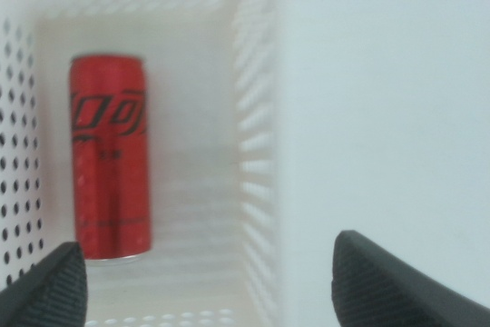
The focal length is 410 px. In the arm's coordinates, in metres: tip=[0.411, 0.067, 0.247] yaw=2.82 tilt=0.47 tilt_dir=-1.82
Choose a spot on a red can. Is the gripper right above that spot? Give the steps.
Red can: at (110, 154)
Where the gripper would land: (220, 223)
Gap right in the picture ≈ -0.067 m
Gap up in the picture ≈ 0.050 m
Picture right, in the arm's axes = (cos(yaw), sin(yaw)) = (cos(2.82), sin(2.82)) = (-0.949, 0.316)
Picture up, in the arm's axes = (-sin(yaw), cos(yaw)) = (-0.316, -0.949)
Move = gap right * picture right + gap up * picture up = -0.067 * (-0.949, 0.316) + 0.050 * (-0.316, -0.949) = (0.048, -0.069) m
Goal = tip + move = (0.411, 0.067) + (0.048, -0.069) = (0.459, -0.002) m
Distance to move = sqrt(0.048^2 + (-0.069)^2) = 0.084 m
Lined up (within 0.02 m)? 0.084 >= 0.02, so no
